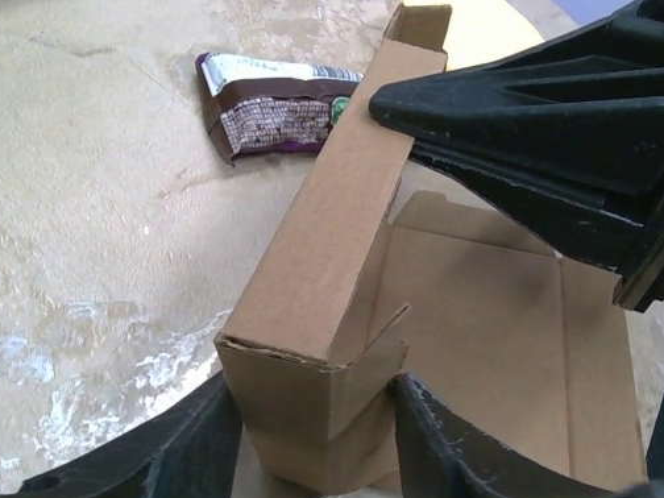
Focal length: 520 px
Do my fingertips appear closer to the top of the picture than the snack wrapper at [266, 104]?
no

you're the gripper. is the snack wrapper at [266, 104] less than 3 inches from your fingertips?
no

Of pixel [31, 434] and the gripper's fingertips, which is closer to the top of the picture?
the gripper's fingertips

